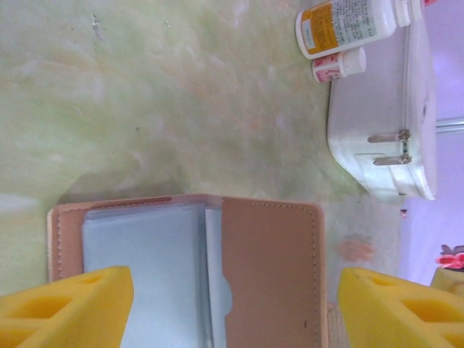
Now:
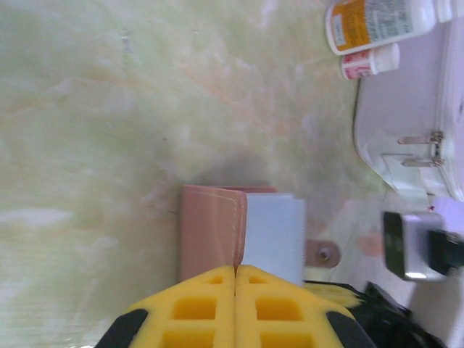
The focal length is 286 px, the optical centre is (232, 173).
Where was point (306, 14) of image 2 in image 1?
[277, 18]
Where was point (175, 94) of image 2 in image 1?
[148, 84]
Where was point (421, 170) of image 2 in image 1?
[392, 169]
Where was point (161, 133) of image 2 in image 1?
[134, 123]
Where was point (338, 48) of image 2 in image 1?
[309, 52]
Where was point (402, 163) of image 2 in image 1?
[374, 162]
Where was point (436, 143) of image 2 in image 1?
[403, 141]
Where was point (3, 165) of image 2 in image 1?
out of view
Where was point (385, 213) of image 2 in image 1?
moved
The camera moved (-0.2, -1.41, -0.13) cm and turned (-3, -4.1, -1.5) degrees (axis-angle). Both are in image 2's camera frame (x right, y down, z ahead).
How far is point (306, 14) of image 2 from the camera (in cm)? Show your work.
Same point in image 1: (277, 18)
Lens distortion: small
Corrected for the turn = (277, 18) rotated by (3, 4.1, 1.5) degrees = (304, -3)
Shift in y = -3 - 14 = -17 px
Pixels from centre = -3 - 173 = -176 px
Depth = (focal length × move down - pixels from centre × move ahead) / shift = (286 × (-1.41) - (-176) × (-0.13)) / (-17) = (-403.26 - 22.88) / (-17) = -426.14 / (-17) = 25.1 cm
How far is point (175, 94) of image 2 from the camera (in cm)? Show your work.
Same point in image 1: (148, 84)
Lens distortion: small
Corrected for the turn = (148, 84) rotated by (3, 4.1, 1.5) degrees = (171, 67)
Shift in y = 67 - 94 = -27 px
Pixels from centre = 67 - 173 = -106 px
Depth = (focal length × move down - pixels from centre × move ahead) / shift = (286 × (-1.41) - (-106) × (-0.13)) / (-27) = (-403.26 - 13.78) / (-27) = -417.04 / (-27) = 15.4 cm
